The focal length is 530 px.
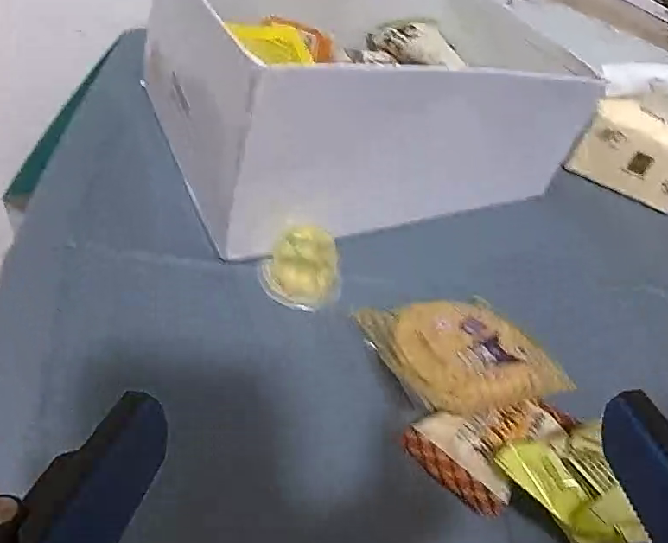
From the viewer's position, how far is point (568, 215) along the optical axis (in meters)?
0.417

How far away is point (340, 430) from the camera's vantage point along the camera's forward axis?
9.37 inches

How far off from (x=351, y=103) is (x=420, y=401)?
146mm

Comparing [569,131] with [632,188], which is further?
[632,188]

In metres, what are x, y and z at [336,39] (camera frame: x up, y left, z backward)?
(0.205, 0.001, -0.441)

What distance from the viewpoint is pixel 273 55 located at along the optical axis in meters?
0.312

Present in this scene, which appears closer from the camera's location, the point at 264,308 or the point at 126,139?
the point at 264,308

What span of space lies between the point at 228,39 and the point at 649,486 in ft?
0.753

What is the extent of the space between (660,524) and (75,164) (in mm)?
346

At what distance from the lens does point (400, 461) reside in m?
0.233

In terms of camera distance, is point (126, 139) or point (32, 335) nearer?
point (32, 335)

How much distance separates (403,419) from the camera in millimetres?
249

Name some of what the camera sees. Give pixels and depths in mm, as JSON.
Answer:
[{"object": "white box", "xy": [398, 144], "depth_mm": 284}, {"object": "tan cookie pack", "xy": [467, 356], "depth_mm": 252}, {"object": "orange pack", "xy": [459, 460], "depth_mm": 222}, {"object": "small yellow round snack", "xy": [303, 267], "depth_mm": 281}, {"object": "blue table", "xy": [225, 507], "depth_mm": 199}]

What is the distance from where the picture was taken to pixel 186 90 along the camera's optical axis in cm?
28.9

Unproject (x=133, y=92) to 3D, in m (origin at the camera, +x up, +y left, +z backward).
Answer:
(0.137, 0.160, -0.381)

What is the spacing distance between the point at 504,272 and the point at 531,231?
0.064 m

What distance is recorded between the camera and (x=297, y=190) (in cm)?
27.3

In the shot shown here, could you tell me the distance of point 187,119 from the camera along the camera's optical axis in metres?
0.295
